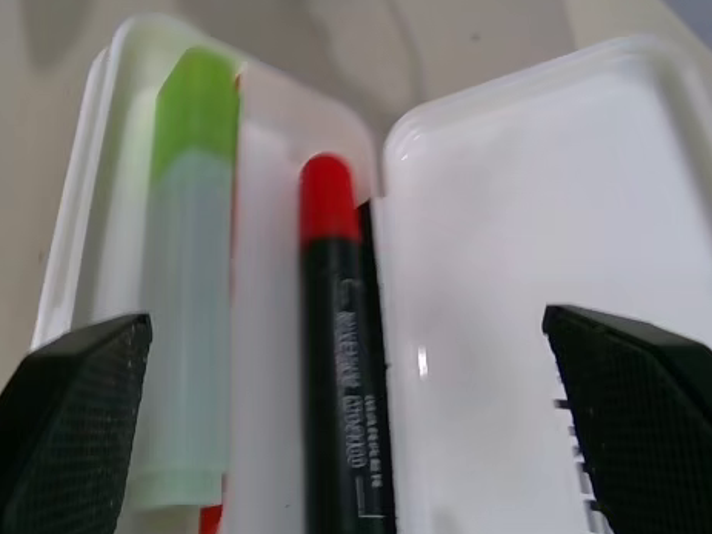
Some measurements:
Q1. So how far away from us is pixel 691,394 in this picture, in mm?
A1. I'd estimate 70 millimeters.

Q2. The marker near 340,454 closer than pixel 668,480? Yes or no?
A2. no

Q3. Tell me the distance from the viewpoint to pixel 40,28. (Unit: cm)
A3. Approximately 15.8 centimeters.

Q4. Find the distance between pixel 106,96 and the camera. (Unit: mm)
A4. Its depth is about 152 millimeters.

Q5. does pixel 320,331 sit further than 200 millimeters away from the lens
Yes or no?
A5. no

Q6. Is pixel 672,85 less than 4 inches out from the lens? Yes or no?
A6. no

